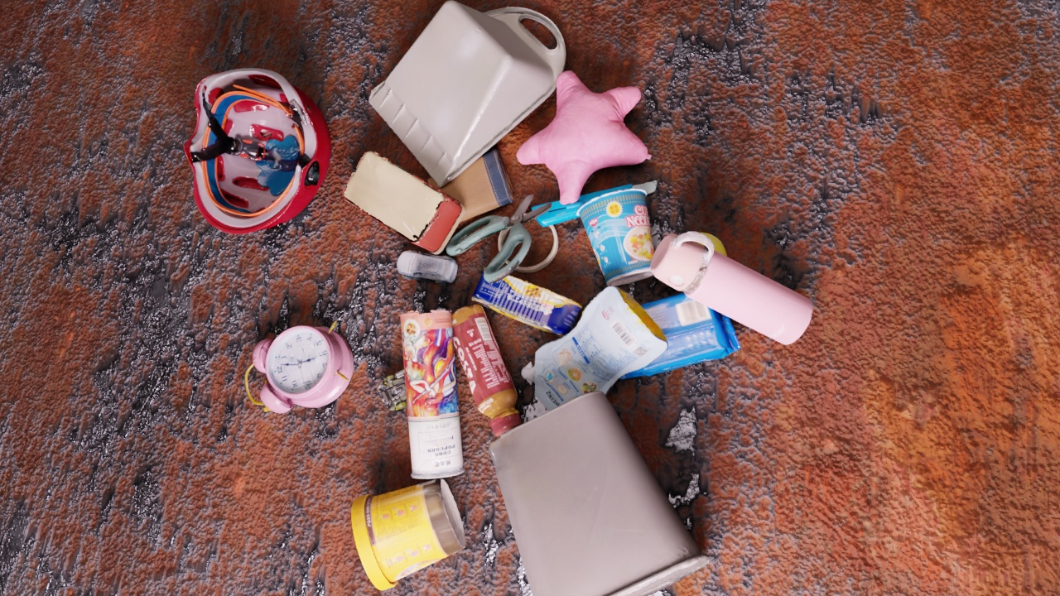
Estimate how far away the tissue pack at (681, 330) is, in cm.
98.0
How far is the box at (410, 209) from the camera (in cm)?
108.1
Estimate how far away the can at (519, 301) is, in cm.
102.2
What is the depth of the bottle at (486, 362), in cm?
101.8
